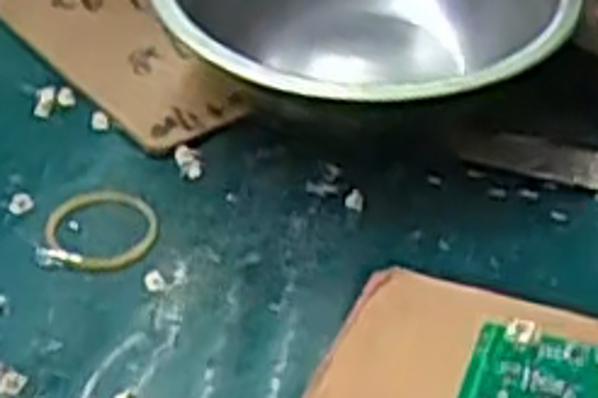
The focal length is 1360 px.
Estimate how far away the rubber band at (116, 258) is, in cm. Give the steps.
Opposite edges: (43, 231), (160, 231)
Real span: about 3.2 cm
Span in the image = 160 - 43 = 117 px
Depth = focal length * real span / span in the image = 1360 * 3.2 / 117 = 37.2 cm
